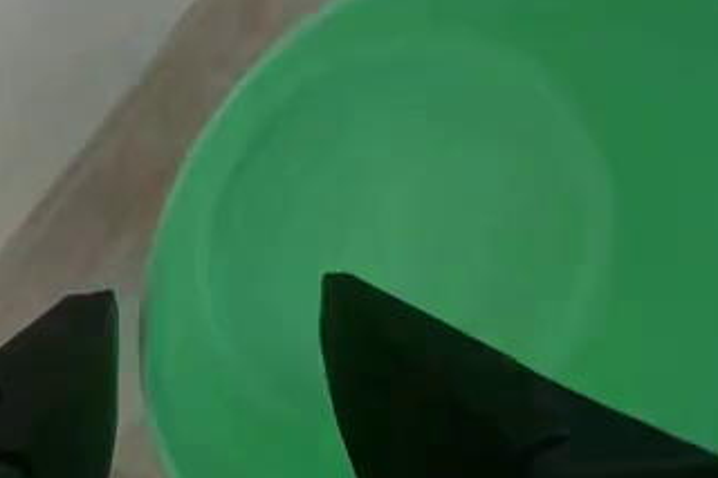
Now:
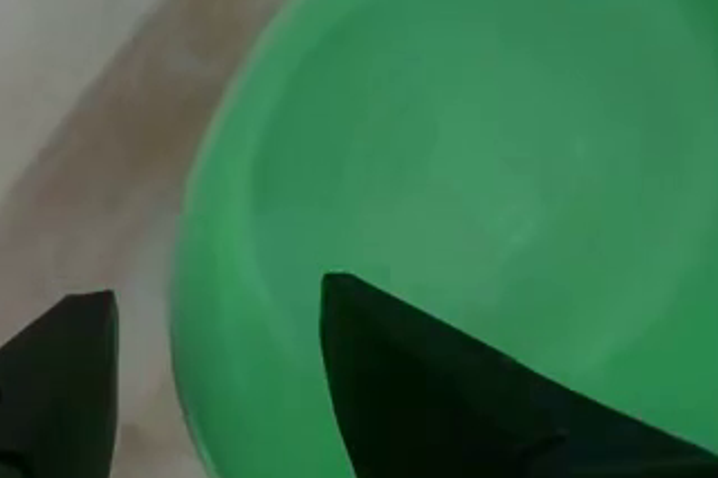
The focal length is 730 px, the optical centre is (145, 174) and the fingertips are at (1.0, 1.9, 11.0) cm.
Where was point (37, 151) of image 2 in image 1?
[25, 218]
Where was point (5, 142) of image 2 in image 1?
out of view
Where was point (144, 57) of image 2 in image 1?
[117, 137]
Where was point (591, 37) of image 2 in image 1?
[487, 117]
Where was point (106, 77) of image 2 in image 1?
[87, 152]
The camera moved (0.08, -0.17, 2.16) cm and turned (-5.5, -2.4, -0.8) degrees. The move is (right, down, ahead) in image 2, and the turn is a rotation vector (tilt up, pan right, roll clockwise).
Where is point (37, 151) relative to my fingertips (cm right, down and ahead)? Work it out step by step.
Match in image 1: (25, 218)
Lens distortion: small
With the camera's turn undone = (25, 218) rotated by (5.5, 2.4, 0.8) degrees = (56, 146)
Parallax in x = 56 - 37 = 19 px
Pixels from centre = 56 - 145 = -89 px
Depth = (focal length * move right - pixels from centre * move ahead) / parallax = (730 * 0.08 - (-89) * 2.16) / 19 = (58.4 - (-192.24)) / 19 = 250.64 / 19 = 13.2 cm
Right of the camera = (x - centre x) * depth / focal length = (37 - 145) * 13.2 / 730 = -2.0 cm
Down from the camera = (y - centre y) * depth / focal length = (151 - 174) * 13.2 / 730 = -0.4 cm
From the fingertips = (right, down, depth) - fingertips = (-2.0, -0.4, 13.2) - (1.0, 1.9, 11.0) = (-3.0, -2.3, 2.2) cm
Would closing now pinch that exact spot? no
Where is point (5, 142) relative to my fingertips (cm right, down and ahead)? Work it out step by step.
Match in image 1: out of view, so can't triangulate
Estimated depth: about 12.8 cm
Right of the camera = (x - centre x) * depth / focal length = (5 - 145) * 12.8 / 730 = -2.5 cm
Down from the camera = (y - centre y) * depth / focal length = (142 - 174) * 12.8 / 730 = -0.6 cm
From the fingertips = (right, down, depth) - fingertips = (-2.5, -0.6, 12.8) - (1.0, 1.9, 11.0) = (-3.5, -2.5, 1.8) cm
Would closing now pinch that exact spot? no
